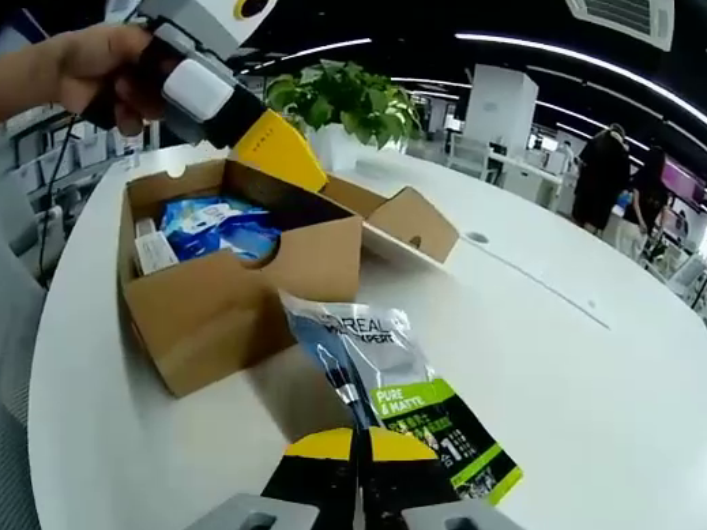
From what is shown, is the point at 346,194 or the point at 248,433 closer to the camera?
the point at 248,433

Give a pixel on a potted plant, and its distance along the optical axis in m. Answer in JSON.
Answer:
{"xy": [348, 106], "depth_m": 0.605}

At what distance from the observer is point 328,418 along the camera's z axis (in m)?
0.156

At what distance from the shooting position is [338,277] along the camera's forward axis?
203 mm

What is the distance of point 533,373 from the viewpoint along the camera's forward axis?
0.649 feet

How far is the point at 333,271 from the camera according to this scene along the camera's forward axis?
196mm

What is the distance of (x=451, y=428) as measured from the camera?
0.118 m

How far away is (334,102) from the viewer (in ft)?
1.944

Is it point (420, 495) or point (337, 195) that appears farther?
point (337, 195)

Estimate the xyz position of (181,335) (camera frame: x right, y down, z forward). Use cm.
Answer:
(-9.4, 3.6, 13.3)

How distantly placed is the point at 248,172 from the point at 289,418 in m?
0.279

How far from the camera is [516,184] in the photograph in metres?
2.623

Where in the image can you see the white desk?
[620, 391]

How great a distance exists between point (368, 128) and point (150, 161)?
0.898 m

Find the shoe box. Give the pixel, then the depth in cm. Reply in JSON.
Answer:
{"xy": [233, 290], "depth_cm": 14.7}

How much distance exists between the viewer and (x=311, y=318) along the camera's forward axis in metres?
0.134

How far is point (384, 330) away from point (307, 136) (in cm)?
69.0

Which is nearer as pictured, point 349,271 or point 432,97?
point 349,271

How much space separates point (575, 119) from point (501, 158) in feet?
13.406

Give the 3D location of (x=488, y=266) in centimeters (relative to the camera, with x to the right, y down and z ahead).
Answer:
(18.1, -0.1, 36.0)

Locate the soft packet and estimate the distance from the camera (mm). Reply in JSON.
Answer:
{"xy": [395, 386], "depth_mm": 130}
